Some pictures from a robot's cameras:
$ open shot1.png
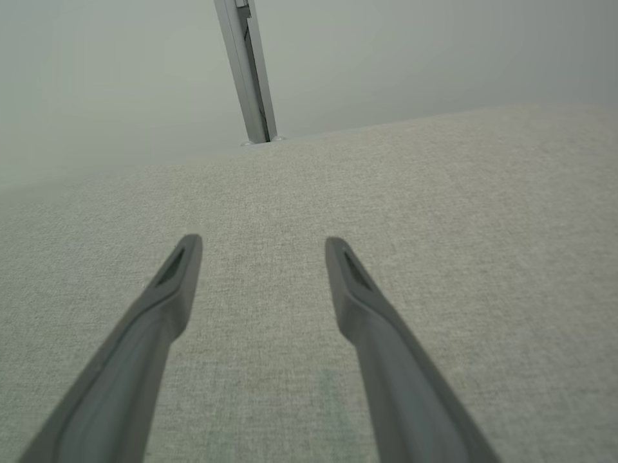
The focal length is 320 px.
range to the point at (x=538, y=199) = 23.5 centimetres
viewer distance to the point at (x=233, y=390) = 15.1 centimetres
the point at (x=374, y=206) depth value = 24.5 centimetres
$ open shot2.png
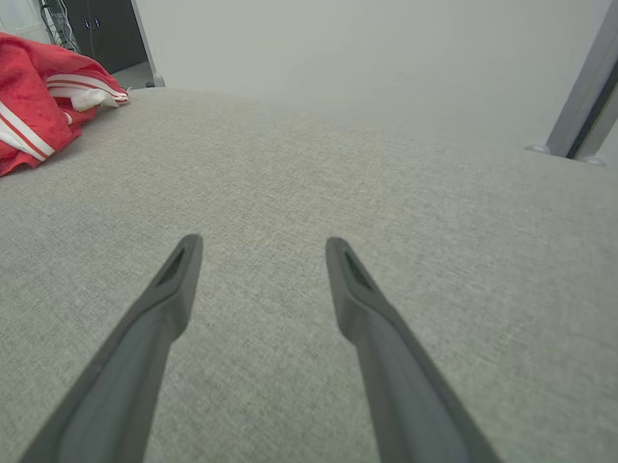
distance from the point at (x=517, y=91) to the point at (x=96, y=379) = 60.7 centimetres
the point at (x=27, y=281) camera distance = 16.1 centimetres
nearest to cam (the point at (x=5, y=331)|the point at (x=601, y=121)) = The point at (x=5, y=331)
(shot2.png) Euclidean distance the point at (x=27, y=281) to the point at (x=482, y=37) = 60.6 centimetres
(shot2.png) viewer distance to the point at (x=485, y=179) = 24.0 centimetres
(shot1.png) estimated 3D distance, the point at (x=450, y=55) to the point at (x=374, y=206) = 48.8 centimetres
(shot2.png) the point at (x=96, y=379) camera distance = 5.4 centimetres
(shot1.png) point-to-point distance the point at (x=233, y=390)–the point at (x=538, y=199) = 23.6 centimetres
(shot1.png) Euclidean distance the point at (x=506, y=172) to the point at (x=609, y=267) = 10.1 centimetres
